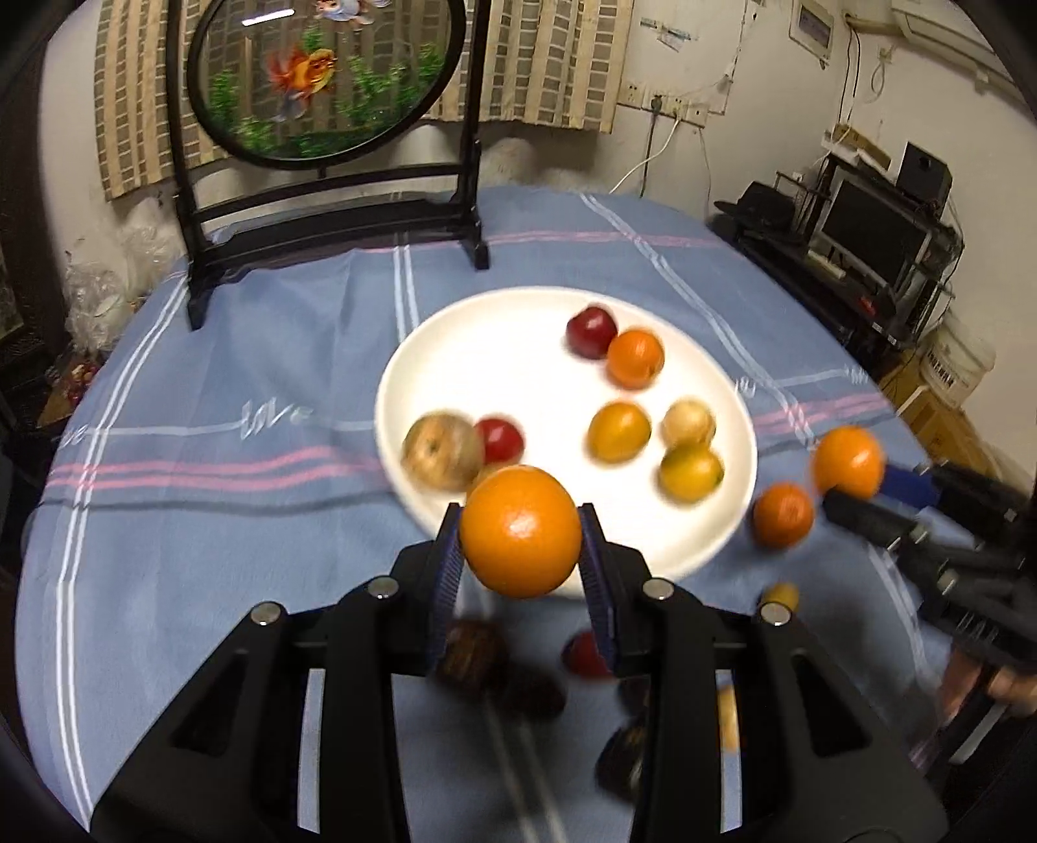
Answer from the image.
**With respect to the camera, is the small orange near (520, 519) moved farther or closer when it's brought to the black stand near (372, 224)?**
farther

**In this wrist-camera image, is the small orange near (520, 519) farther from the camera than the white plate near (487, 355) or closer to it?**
closer

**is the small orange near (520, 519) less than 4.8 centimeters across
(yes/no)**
yes

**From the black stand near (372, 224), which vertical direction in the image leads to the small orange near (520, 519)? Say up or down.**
down

